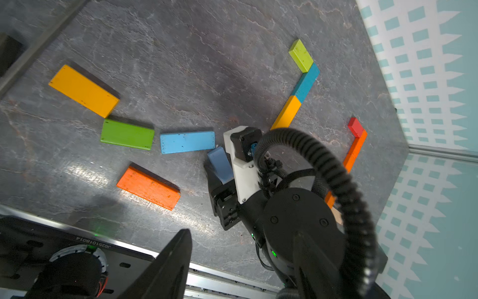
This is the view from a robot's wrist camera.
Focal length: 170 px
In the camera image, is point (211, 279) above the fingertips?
no
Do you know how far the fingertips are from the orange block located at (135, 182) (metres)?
0.219
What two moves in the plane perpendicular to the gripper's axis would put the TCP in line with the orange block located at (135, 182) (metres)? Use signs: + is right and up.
(-0.157, -0.070)
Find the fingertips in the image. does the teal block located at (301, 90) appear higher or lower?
higher
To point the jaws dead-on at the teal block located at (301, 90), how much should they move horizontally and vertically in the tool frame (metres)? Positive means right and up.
(0.136, 0.020)
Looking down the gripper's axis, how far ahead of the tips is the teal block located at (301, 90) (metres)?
0.323
